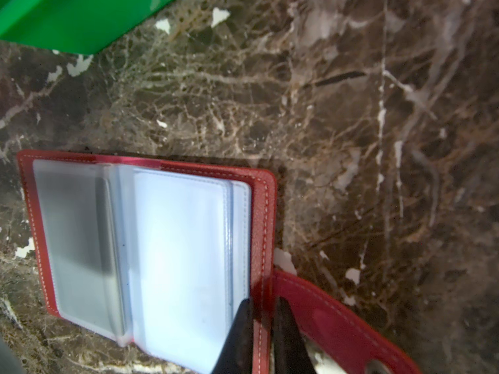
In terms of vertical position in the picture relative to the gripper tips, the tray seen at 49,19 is further up.
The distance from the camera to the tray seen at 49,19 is 3.2 inches.
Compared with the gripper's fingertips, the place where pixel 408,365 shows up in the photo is lower.
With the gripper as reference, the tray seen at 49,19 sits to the left.
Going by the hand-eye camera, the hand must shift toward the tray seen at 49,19 up.
